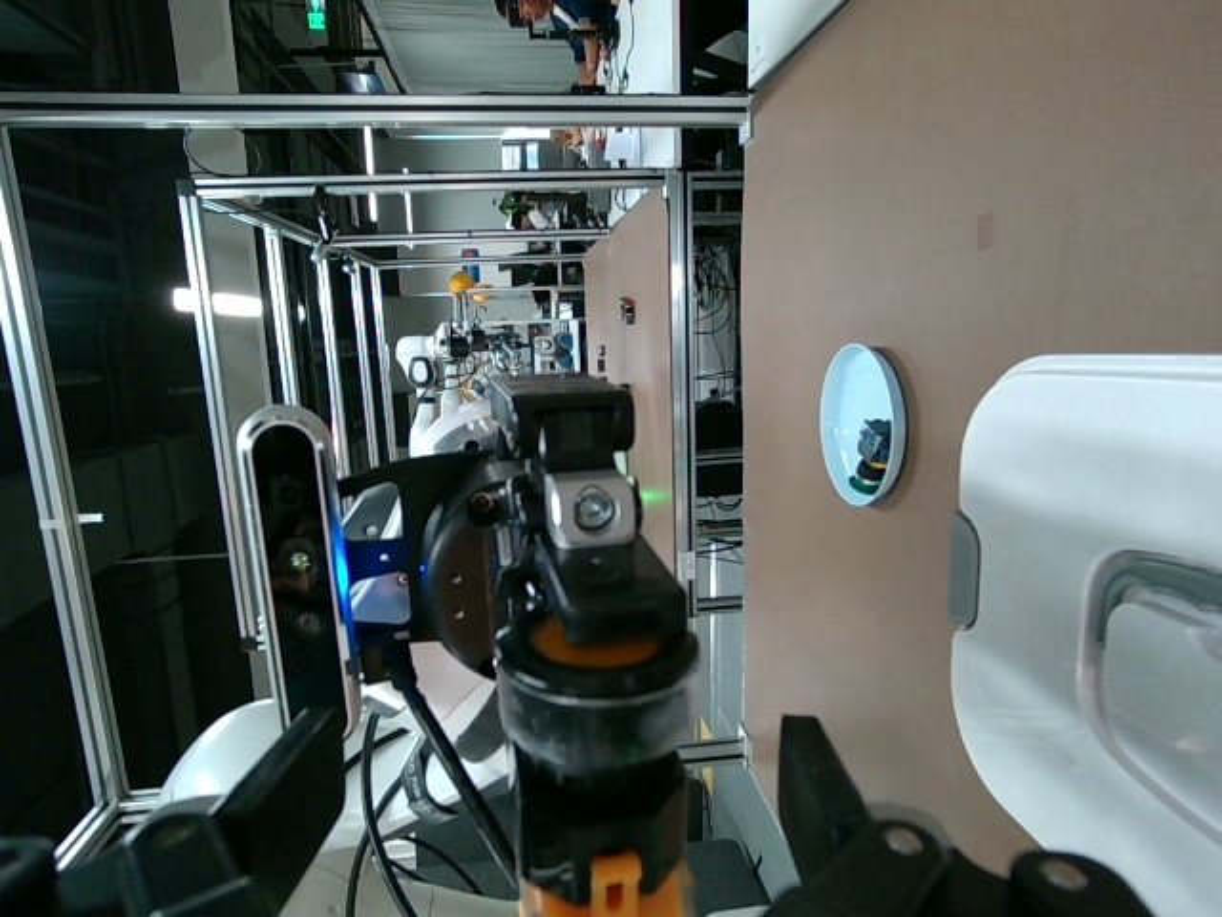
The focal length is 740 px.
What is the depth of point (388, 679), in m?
0.26
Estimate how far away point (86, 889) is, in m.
0.10
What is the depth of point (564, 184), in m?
1.91
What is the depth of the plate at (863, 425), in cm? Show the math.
Real size ~ 17.6 cm
Edge pixels: (863, 346), (863, 505)
Size in pixels = 505 - 346 = 159 px
Distance = focal length * real size / size in pixels = 740 * 17.6 / 159 = 81.9 cm
